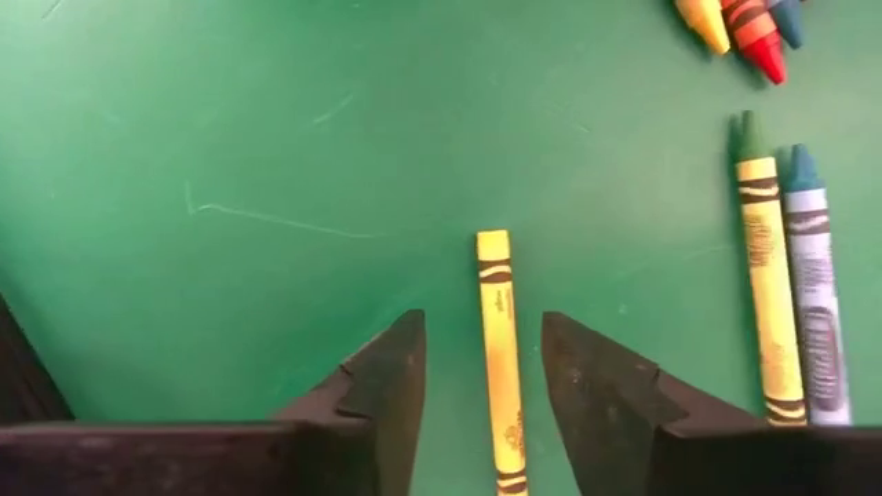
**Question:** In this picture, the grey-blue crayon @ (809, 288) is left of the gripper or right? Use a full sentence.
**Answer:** The lateral correction needed for the grey-blue crayon @ (809, 288) is to the right.

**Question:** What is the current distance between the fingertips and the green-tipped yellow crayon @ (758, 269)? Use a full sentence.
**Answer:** Measured at the fingertips, my distance to the green-tipped yellow crayon @ (758, 269) is 7.8 cm.

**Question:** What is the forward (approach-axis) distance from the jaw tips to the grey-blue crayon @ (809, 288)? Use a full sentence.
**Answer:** To be level with the grey-blue crayon @ (809, 288), the gripper must still advance 1.4 cm.

